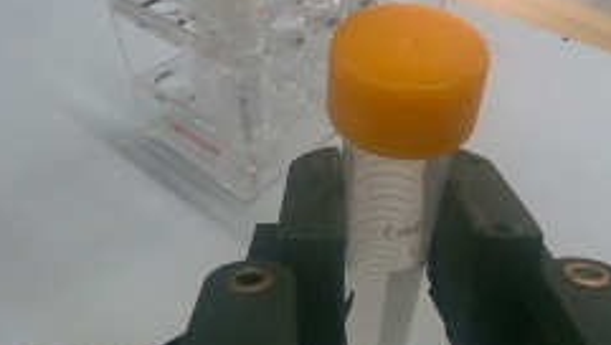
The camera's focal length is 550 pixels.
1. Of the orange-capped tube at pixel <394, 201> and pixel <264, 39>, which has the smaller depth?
orange-capped tube at pixel <394, 201>
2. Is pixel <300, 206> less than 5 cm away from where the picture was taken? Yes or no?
no
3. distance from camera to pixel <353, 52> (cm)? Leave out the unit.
6.4
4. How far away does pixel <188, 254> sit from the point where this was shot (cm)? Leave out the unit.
23.3
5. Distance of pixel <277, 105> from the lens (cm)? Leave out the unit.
24.3
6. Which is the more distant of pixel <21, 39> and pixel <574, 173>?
pixel <21, 39>
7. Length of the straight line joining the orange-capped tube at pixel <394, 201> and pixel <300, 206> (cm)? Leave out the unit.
1.4
